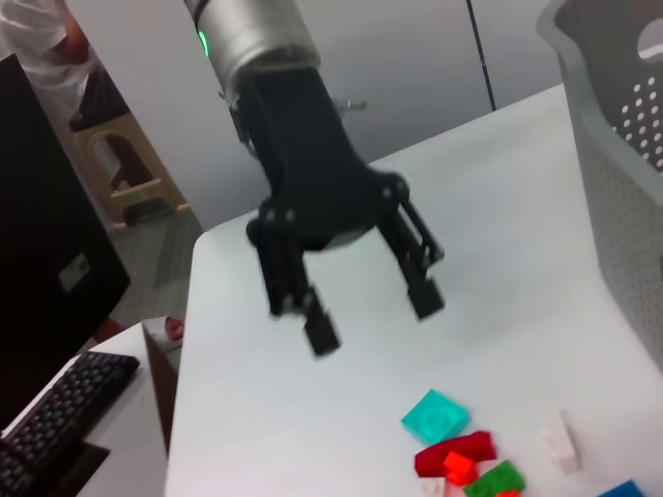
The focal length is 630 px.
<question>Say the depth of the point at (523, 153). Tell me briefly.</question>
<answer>Maybe 60.7 cm.</answer>
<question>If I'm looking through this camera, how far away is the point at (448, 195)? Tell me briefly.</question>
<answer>Around 60.2 cm.</answer>
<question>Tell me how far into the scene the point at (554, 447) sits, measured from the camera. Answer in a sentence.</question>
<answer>Its depth is about 35.7 cm.</answer>
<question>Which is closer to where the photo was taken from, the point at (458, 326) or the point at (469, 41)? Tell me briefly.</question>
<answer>The point at (458, 326).</answer>
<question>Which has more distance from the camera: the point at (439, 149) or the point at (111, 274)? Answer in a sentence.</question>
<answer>It would be the point at (111, 274).</answer>
